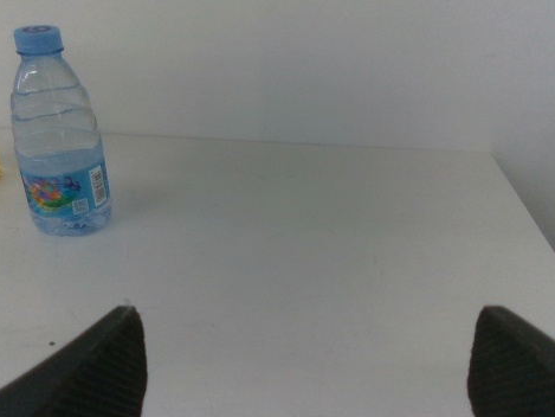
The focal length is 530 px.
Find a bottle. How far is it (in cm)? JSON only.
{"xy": [58, 138], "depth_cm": 40.6}
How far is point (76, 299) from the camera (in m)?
0.378
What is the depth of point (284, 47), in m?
0.580
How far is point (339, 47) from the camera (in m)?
0.577
